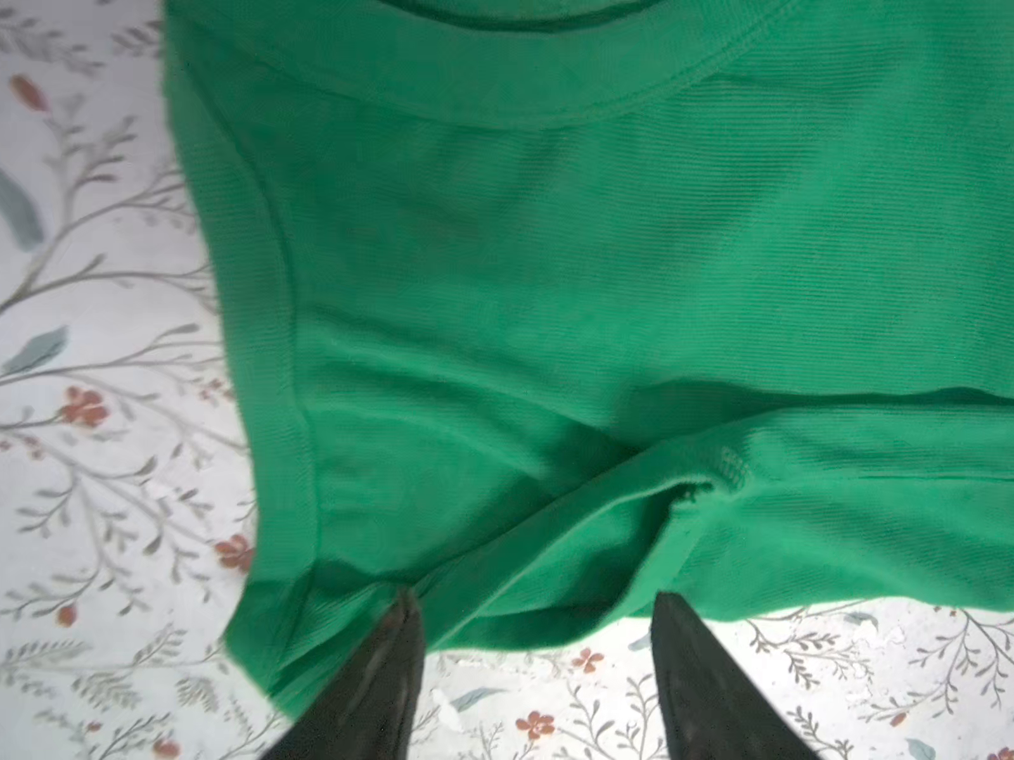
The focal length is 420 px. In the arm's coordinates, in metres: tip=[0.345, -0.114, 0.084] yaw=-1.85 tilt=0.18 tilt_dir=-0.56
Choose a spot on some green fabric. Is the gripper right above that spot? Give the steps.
Green fabric: at (708, 299)
Going straight down, the gripper lands at: (530, 451)
Offset right in the image ≈ 0.066 m
Offset up in the image ≈ 0.056 m
Image right, in the arm's axes = (cos(yaw), sin(yaw)) = (cos(-1.85), sin(-1.85)) = (-0.276, -0.961)
Image up, in the arm's axes = (-sin(yaw), cos(yaw)) = (0.961, -0.276)
Move = offset right · image right + offset up · image up = 0.066 · (-0.276, -0.961) + 0.056 · (0.961, -0.276) = (0.036, -0.079) m
Goal = tip + move = (0.345, -0.114) + (0.036, -0.079) = (0.381, -0.193) m
Length of the move = √(0.036² + (-0.079)²) = 0.087 m
Lined up (within 0.02 m)? 0.087 ≥ 0.02, so no
